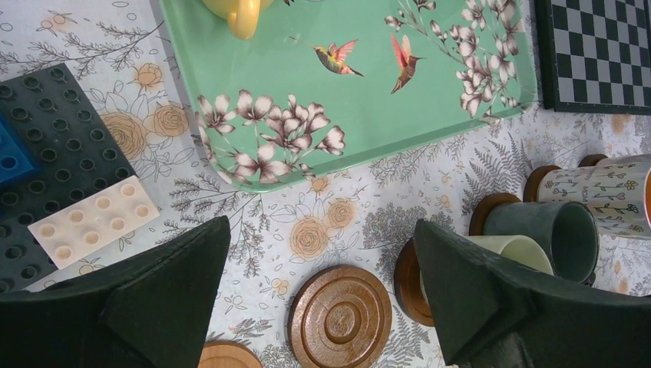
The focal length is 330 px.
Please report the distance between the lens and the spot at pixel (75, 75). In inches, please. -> 9.6 in
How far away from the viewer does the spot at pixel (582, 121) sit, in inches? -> 20.9 in
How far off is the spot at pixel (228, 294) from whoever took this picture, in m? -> 0.286 m
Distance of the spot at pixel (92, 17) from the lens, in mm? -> 251 mm
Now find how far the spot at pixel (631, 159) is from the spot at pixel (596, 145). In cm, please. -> 13.8 cm
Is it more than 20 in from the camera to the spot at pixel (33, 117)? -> no
